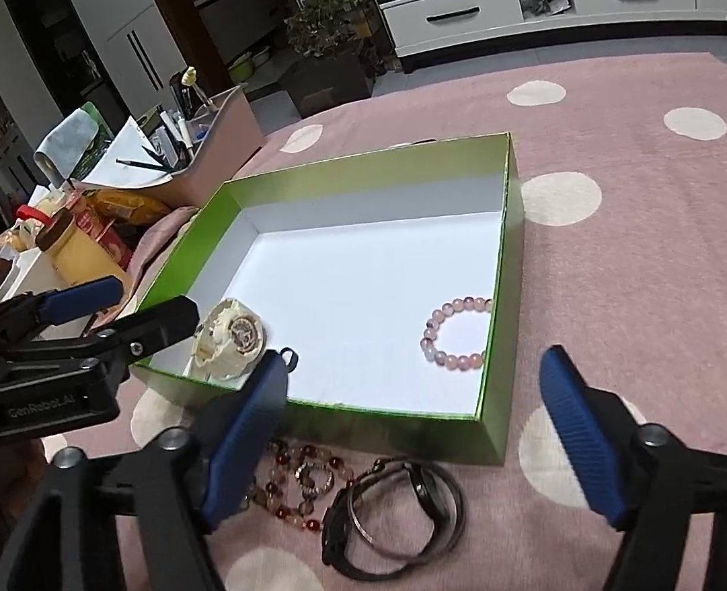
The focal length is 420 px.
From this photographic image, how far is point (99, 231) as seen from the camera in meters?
0.498

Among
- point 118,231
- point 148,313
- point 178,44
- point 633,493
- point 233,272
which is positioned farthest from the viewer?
point 178,44

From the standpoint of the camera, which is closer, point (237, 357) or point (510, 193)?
point (510, 193)

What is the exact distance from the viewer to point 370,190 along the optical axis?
1.104 feet

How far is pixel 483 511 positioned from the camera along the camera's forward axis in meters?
0.187

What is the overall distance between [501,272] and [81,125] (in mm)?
754

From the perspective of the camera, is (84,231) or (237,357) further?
(84,231)

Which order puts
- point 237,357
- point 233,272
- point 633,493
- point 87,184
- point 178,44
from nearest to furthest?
point 633,493 < point 237,357 < point 233,272 < point 87,184 < point 178,44

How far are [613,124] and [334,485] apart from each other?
0.397 meters

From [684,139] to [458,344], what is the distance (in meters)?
0.293

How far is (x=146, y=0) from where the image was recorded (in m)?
1.869

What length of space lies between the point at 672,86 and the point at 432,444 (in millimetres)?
464

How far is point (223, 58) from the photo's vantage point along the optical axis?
265.4 cm

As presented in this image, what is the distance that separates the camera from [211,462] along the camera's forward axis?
0.078 m

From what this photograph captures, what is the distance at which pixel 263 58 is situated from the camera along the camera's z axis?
3110mm

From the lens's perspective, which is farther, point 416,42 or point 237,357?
point 416,42

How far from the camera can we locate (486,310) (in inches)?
10.20

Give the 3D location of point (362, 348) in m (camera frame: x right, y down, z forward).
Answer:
(-0.001, 0.036, 0.285)

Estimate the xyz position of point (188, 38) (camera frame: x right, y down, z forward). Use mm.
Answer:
(-1212, -1609, 2158)

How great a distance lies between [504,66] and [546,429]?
1.675m

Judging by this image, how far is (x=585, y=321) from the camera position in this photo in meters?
0.229

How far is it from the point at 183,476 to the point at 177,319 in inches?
4.09

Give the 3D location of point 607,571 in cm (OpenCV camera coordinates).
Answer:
(10.7, 13.7, 13.9)
